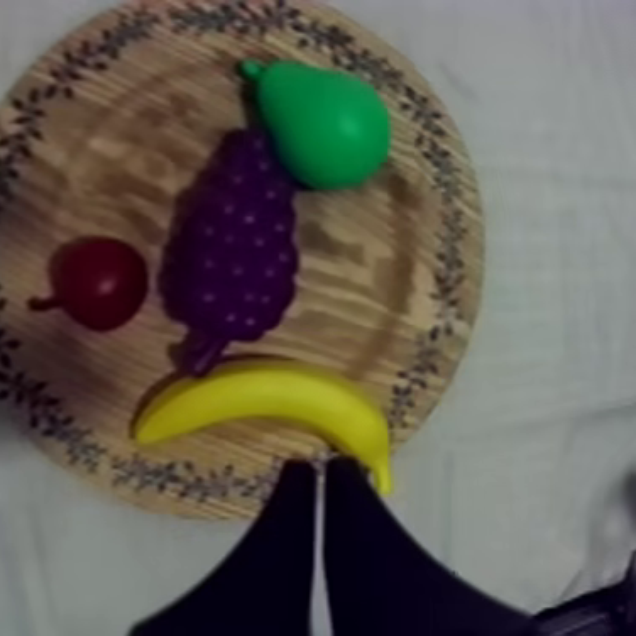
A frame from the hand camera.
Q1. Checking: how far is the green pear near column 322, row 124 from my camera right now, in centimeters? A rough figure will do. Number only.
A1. 34

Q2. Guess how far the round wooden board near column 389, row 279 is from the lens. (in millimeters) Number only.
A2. 413

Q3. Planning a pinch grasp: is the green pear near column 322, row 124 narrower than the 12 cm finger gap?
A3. Yes

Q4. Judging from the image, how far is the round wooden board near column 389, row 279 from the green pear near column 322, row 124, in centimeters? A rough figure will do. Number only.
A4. 12

